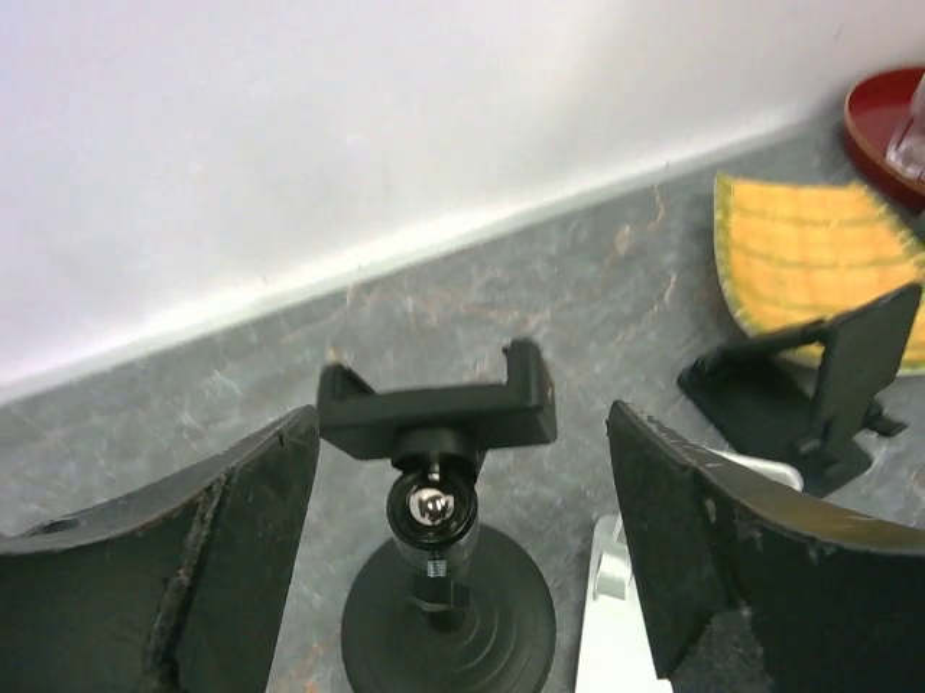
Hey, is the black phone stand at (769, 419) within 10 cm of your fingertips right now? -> no
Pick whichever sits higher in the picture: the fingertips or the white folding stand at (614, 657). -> the fingertips
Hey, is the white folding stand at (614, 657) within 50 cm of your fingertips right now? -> yes
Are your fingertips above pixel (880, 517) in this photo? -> yes
